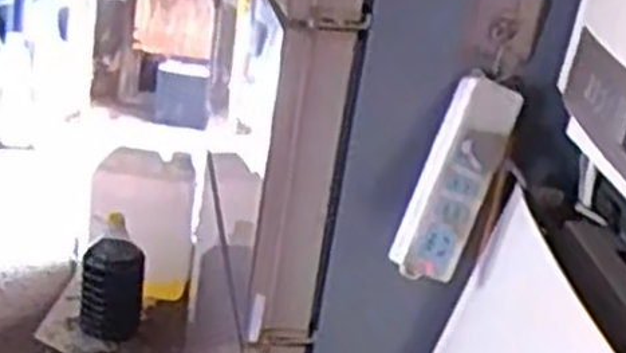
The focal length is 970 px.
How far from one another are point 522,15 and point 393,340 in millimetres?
354

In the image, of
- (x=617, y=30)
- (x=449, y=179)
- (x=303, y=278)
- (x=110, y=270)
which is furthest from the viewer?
(x=110, y=270)

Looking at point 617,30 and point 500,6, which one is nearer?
point 617,30

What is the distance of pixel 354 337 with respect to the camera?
1.025m

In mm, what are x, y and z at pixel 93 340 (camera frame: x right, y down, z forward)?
(-478, 356, 2083)

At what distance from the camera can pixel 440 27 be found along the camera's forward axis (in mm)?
918

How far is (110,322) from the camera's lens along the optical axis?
208.7 cm

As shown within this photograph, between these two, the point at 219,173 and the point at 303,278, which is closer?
the point at 303,278

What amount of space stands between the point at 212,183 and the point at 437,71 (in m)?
1.282

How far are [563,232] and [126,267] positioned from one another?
136.9cm

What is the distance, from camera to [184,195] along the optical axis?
2.179 meters

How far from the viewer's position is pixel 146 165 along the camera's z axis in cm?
220.8

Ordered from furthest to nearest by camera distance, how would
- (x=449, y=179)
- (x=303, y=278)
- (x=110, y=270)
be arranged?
(x=110, y=270)
(x=303, y=278)
(x=449, y=179)

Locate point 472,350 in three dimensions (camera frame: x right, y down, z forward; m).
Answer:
(0.153, 0.168, 0.939)

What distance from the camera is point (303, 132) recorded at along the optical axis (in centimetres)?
95.7

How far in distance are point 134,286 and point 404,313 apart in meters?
1.171

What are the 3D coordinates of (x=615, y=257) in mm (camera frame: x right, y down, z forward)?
(248, 66, 811)

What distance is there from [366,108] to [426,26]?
0.095 metres

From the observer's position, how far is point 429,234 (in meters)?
0.888

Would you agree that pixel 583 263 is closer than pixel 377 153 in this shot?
Yes

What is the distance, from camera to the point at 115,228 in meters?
2.069

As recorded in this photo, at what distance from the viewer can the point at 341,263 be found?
1002 mm

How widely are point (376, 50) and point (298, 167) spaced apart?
0.144 m
